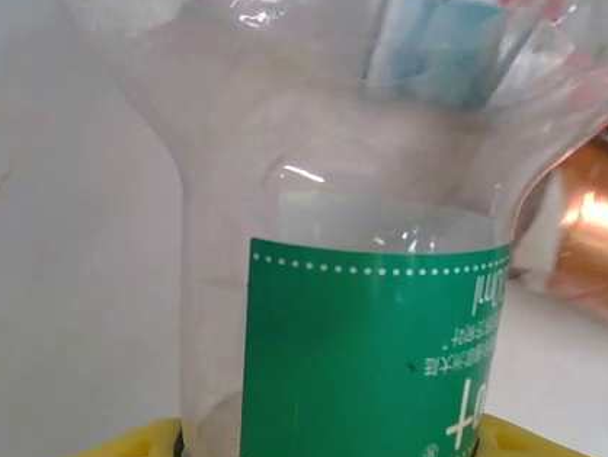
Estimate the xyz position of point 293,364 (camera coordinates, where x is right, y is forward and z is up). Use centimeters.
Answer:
(-0.1, 6.5, -1.6)

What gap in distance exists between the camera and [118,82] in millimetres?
248

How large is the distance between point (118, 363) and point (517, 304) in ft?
0.49

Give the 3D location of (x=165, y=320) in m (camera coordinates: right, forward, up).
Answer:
(-0.051, 0.210, -0.034)

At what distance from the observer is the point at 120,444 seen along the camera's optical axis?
0.08 meters

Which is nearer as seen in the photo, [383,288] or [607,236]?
[383,288]

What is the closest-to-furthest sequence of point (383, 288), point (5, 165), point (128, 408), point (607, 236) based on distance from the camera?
point (383, 288) < point (607, 236) < point (128, 408) < point (5, 165)

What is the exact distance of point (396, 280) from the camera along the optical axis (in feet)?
0.21

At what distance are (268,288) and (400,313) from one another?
0.01 metres

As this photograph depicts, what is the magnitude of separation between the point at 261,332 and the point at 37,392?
0.17m

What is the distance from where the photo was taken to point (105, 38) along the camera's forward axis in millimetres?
257

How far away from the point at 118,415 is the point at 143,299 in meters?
0.04

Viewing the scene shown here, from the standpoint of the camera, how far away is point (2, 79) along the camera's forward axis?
24.7cm

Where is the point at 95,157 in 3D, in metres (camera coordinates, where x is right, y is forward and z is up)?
(-0.085, 0.234, 0.029)

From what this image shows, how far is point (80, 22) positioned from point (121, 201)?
92 mm

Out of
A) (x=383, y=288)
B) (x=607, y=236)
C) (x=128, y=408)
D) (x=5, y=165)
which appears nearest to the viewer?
(x=383, y=288)

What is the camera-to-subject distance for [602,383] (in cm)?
20.4

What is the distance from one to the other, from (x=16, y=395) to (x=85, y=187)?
0.08 metres

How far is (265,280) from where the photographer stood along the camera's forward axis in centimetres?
6.7

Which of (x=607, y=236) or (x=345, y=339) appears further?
(x=607, y=236)

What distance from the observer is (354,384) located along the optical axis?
2.53 inches

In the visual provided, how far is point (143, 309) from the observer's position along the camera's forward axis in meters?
0.21

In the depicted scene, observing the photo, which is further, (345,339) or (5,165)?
(5,165)
